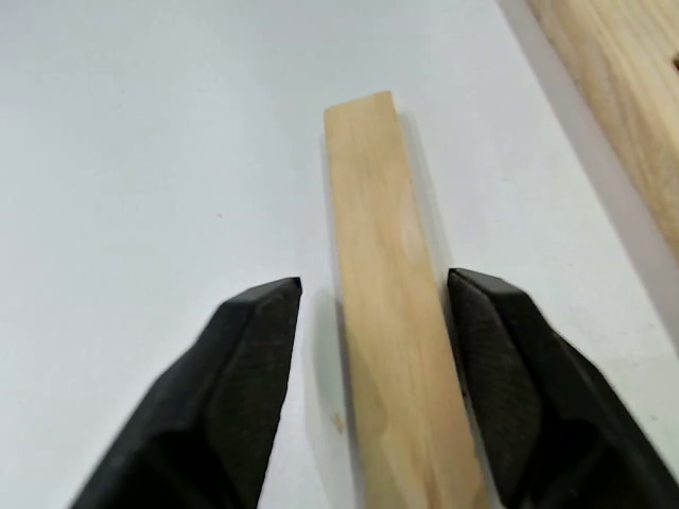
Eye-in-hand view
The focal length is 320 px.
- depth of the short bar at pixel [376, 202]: 10 centimeters
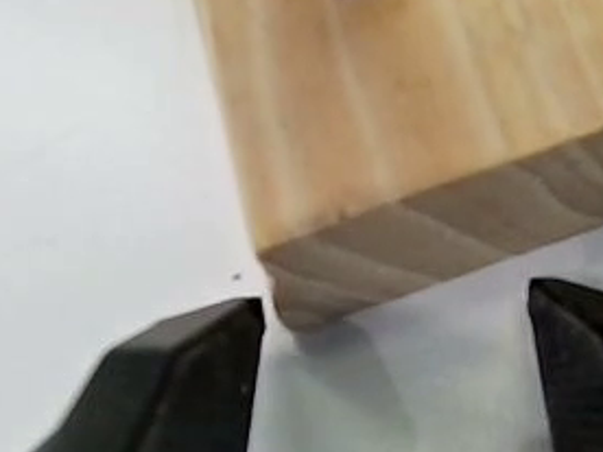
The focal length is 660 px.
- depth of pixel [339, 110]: 9 centimeters
